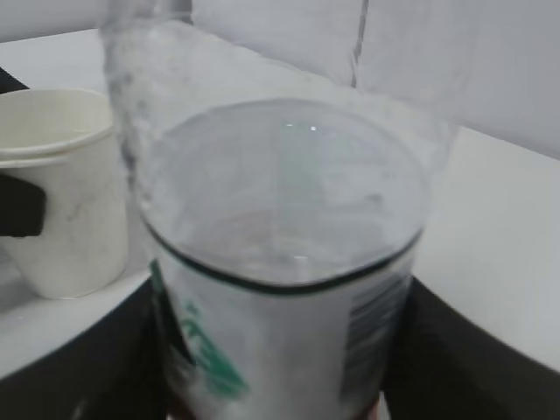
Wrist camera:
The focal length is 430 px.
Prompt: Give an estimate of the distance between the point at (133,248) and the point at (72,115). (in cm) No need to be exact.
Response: 8

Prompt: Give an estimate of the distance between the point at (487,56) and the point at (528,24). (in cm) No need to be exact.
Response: 4

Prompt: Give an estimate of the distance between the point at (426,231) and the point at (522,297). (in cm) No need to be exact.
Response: 7

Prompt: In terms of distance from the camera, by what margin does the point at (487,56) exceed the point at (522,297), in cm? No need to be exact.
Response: 16

